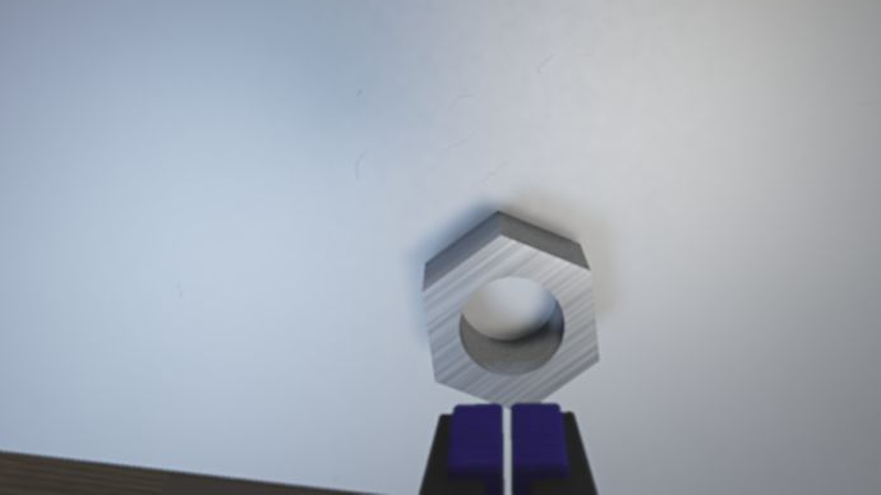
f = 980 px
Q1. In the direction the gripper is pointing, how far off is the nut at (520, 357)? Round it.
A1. 11 centimeters ahead.

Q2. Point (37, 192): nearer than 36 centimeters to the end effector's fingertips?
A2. yes

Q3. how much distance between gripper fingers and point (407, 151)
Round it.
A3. Roughly 12 centimeters.

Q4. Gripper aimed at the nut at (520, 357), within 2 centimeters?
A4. no

